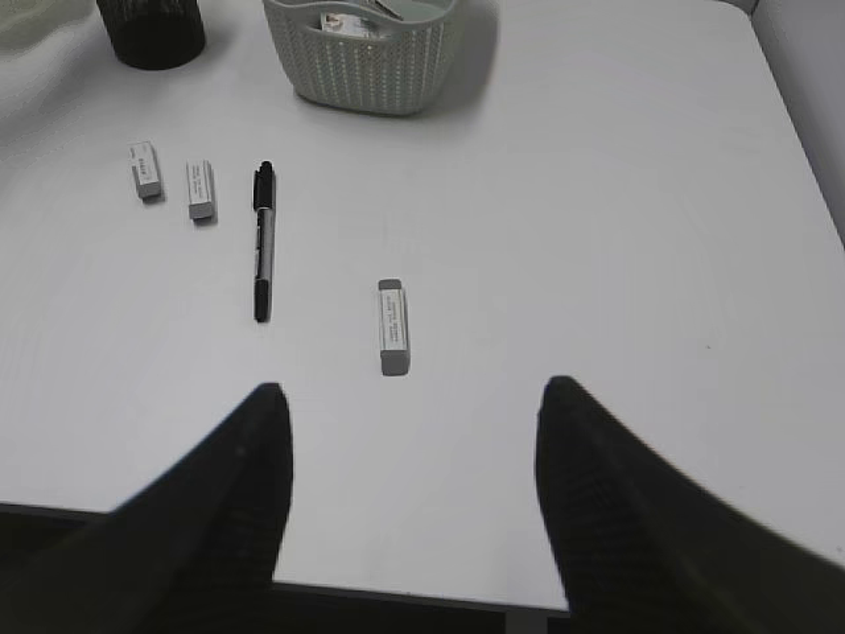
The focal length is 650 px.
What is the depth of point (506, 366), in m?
0.39
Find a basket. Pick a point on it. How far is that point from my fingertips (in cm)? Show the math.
Where the fingertips would meet: at (419, 428), depth ≈ 12.1 cm
Basket: at (376, 60), depth ≈ 47.3 cm
Forward = object depth − fingertip depth = 47.3 − 12.1 = 35.2 cm
Right of the fingertips ≈ -3.4 cm
Down from the fingertips ≈ -19.5 cm
Distance = √(forward² + right² + down²) = √(35.2² + (-3.4)² + (-19.5)²) = 40.4 cm
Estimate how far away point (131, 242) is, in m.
0.44
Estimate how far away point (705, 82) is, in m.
0.56
